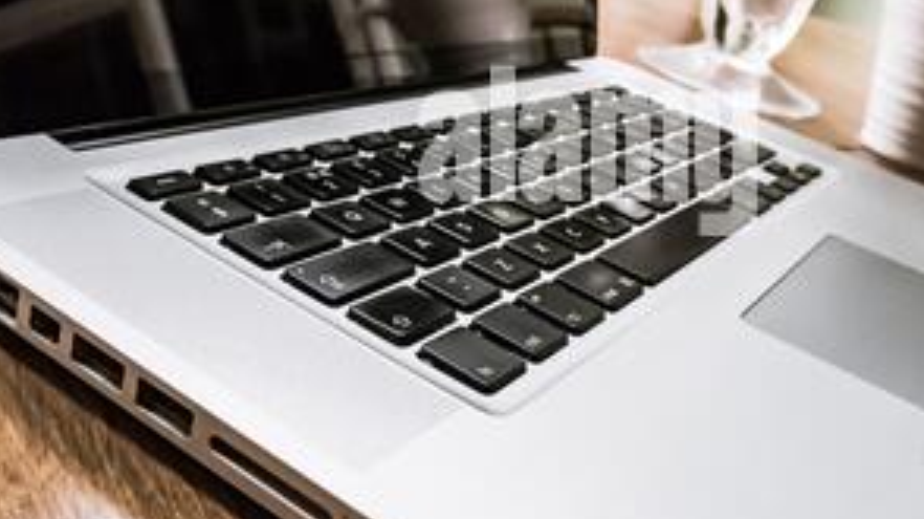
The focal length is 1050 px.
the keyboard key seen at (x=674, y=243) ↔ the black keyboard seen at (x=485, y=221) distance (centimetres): 7.4
